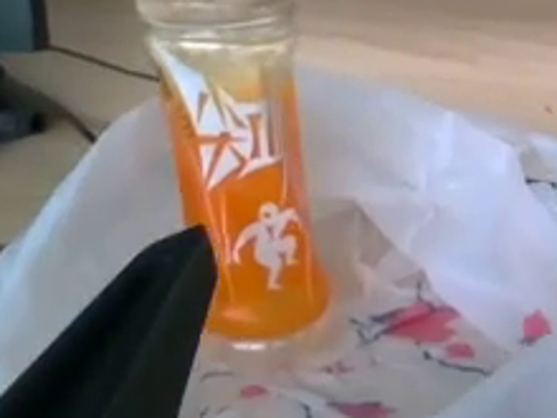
Operator: Nearer to camera: the bottle, or the spot at pixel (127,290)? Tell me briefly.
Robot: I'd say the spot at pixel (127,290).
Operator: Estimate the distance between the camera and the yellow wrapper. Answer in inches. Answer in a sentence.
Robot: I can't answer that: there isn't a yellow wrapper in the photo.
